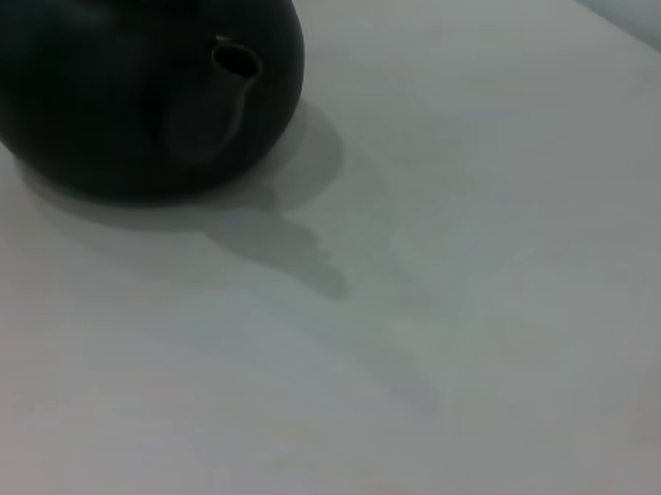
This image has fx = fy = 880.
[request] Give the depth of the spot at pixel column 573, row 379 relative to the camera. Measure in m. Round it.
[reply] 0.29m.
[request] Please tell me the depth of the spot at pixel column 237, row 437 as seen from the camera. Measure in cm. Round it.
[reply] 26cm.
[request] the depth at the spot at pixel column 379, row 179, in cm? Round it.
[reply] 38cm.
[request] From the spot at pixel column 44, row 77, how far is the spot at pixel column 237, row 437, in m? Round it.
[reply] 0.14m.
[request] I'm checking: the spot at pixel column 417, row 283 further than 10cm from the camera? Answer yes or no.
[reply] Yes.
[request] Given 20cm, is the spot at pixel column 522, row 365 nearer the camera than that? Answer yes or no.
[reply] No.
